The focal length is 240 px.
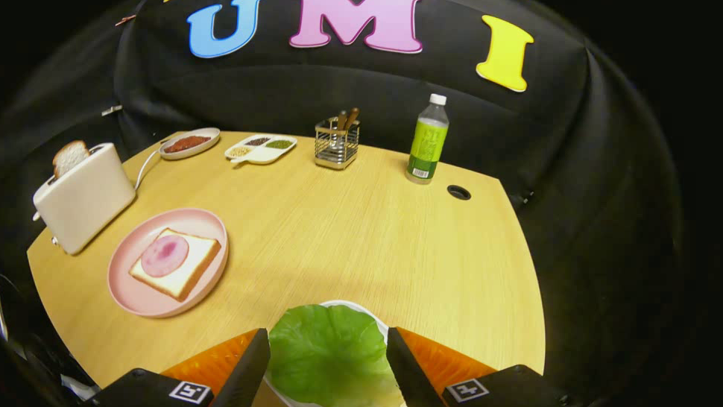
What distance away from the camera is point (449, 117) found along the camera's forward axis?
62.6 centimetres

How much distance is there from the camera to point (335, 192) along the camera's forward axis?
44.7 cm

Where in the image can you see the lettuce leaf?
(331, 358)

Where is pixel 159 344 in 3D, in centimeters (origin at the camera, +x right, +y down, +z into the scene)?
(-23.2, 17.8, 16.0)

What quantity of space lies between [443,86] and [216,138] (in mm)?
651

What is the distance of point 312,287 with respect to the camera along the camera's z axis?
0.272 metres

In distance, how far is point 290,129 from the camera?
2.370 ft

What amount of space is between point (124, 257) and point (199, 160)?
0.377m

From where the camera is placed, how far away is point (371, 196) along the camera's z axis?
0.449 metres

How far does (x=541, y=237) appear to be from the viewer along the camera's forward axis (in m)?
0.674

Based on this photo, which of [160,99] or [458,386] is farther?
[160,99]

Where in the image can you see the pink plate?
(136,296)

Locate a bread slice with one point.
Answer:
(69, 158)

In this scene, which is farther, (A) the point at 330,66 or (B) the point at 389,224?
(A) the point at 330,66

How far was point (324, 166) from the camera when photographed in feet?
1.724

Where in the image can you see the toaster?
(84,197)

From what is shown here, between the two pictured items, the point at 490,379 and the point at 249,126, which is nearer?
the point at 490,379

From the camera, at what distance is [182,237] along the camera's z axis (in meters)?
0.274

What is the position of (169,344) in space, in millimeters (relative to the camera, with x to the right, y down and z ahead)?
(-215, 176, 165)

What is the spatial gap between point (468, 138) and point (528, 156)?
228 mm

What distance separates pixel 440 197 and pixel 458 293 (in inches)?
9.57
